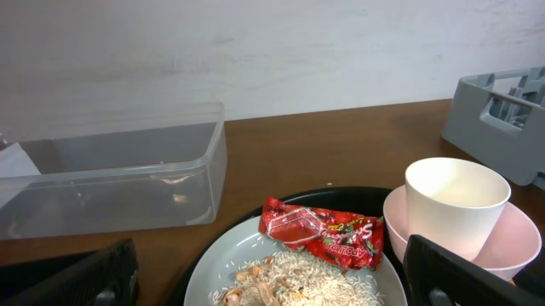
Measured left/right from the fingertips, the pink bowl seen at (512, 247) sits 0.21 m to the right.
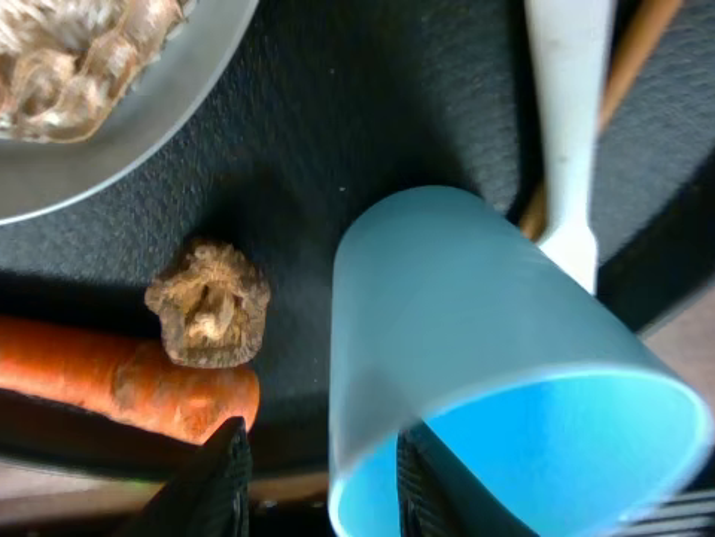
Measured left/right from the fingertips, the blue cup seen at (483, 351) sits 0.03 m to the right.
